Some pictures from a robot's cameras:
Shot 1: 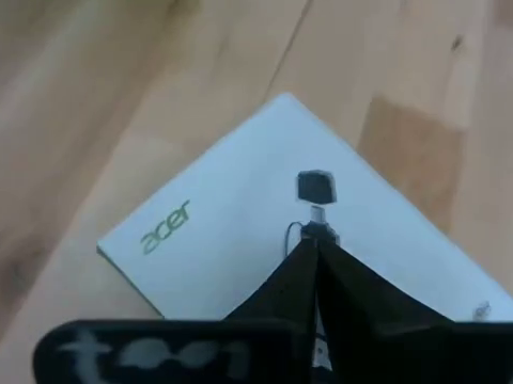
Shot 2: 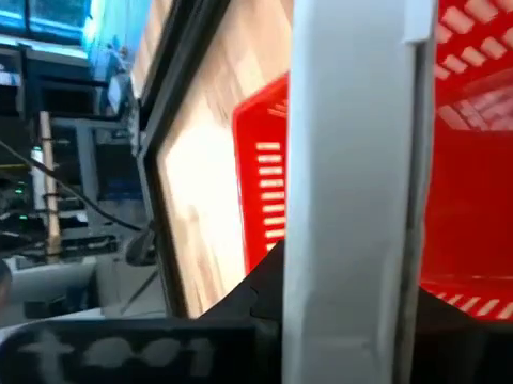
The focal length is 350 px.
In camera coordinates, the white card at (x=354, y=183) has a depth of 0.05 m.
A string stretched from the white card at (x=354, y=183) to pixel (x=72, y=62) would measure 5.04 m.
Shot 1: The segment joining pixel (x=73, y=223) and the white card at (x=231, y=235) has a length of 0.05 m.
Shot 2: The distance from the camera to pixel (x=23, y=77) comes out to 3.73 m.
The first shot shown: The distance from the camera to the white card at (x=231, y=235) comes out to 0.12 m.
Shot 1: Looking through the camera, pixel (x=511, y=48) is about 0.17 m away.
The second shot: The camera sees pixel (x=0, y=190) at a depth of 3.60 m.
